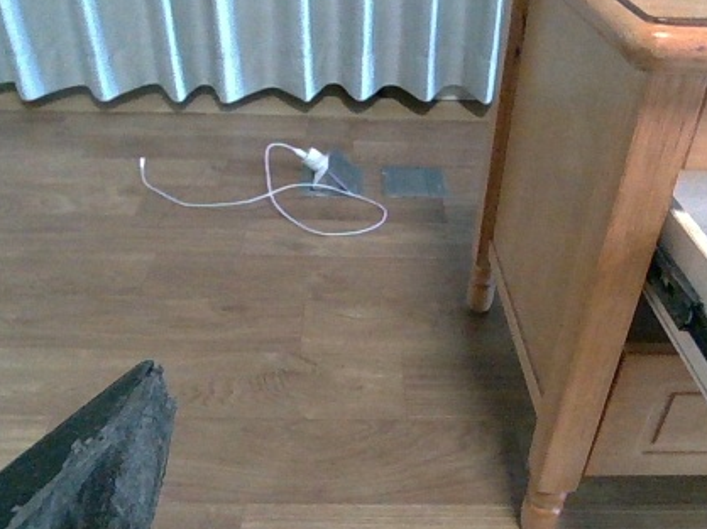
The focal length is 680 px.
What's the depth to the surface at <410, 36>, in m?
1.439 metres.
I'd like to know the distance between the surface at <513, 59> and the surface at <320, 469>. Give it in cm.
48.9 centimetres.
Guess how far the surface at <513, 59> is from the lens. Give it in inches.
28.2 inches.
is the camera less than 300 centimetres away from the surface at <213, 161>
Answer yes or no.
Yes.
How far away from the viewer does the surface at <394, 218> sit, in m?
1.166 metres.
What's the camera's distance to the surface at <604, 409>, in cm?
53.6 centimetres.
